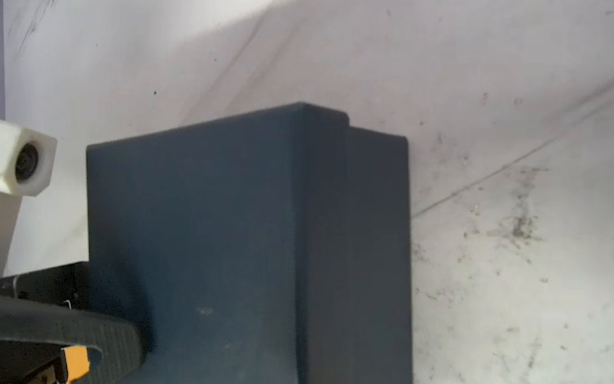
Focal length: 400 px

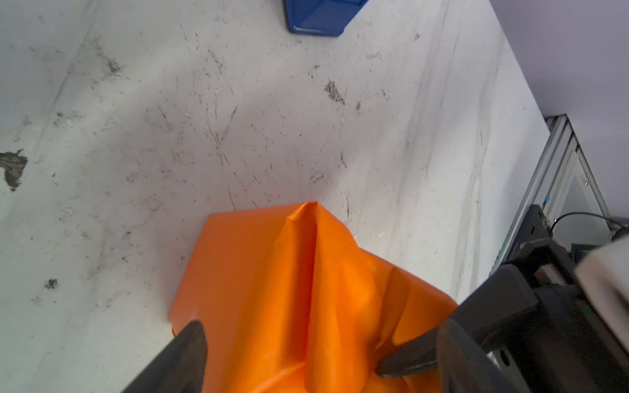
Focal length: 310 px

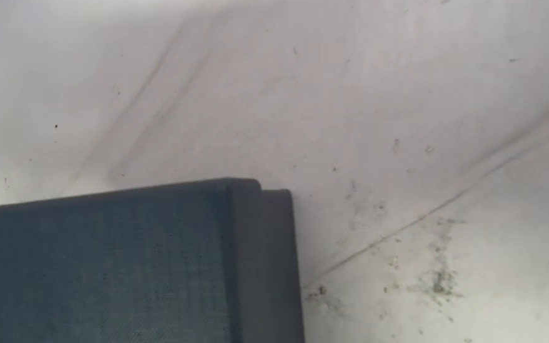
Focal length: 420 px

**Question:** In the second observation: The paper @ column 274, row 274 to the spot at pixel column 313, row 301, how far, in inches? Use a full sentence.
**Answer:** The spot at pixel column 313, row 301 lies at a distance from the paper @ column 274, row 274 of about 0.8 inches.

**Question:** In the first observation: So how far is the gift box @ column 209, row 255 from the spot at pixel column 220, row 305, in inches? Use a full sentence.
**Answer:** The Euclidean distance from the gift box @ column 209, row 255 to the spot at pixel column 220, row 305 measures 0.6 inches.

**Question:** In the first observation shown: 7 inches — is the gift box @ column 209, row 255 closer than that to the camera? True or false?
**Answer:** True.

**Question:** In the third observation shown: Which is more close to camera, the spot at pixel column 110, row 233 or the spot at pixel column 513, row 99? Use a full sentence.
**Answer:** When the spot at pixel column 110, row 233 and the spot at pixel column 513, row 99 are compared by distance to the camera, the closer is the spot at pixel column 110, row 233.

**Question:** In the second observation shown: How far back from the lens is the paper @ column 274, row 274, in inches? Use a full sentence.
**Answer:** In camera coordinates, the paper @ column 274, row 274 has a depth of 5.5 inches.

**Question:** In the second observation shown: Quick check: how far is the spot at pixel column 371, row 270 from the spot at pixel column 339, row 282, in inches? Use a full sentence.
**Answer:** The segment joining the spot at pixel column 371, row 270 and the spot at pixel column 339, row 282 has a length of 1.0 inches.

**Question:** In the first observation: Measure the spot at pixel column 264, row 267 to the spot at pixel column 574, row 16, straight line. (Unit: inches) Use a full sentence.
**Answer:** The distance from the spot at pixel column 264, row 267 to the spot at pixel column 574, row 16 is 4.9 inches.

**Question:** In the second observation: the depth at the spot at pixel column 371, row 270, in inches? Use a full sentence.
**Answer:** The estimated depth of the spot at pixel column 371, row 270 from the camera is 6.3 inches.

